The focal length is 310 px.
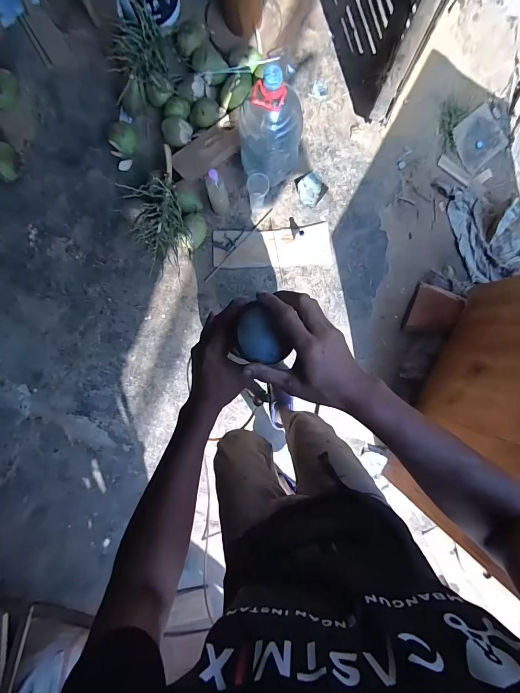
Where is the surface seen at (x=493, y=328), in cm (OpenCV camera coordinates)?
(89.1, -6.8, 116.7)

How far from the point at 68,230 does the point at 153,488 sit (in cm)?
133.0

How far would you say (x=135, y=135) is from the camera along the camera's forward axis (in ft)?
4.205

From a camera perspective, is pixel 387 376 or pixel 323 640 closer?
pixel 323 640

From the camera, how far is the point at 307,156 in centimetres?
134.6

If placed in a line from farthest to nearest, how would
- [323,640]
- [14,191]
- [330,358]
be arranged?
[14,191] > [330,358] > [323,640]

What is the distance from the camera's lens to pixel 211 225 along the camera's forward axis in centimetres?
134.2

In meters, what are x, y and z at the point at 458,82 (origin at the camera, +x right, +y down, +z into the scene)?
(0.903, -1.199, 1.390)

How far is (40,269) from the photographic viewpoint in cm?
133.8

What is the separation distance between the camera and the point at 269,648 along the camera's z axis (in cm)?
22.9

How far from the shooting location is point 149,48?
118.2 centimetres

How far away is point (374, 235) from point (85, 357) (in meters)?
1.398

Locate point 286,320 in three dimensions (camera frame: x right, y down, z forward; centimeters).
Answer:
(3.0, -3.0, 35.5)

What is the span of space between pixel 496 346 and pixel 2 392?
2.045m

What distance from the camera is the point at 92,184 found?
1.314m

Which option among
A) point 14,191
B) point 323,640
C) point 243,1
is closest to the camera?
point 323,640

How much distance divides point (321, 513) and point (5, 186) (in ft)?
5.836

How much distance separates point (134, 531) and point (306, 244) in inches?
48.86

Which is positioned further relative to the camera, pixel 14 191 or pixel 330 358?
pixel 14 191

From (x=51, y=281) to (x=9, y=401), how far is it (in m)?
0.564

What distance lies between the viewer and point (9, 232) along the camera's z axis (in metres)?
1.306

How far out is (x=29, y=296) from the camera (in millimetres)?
1327
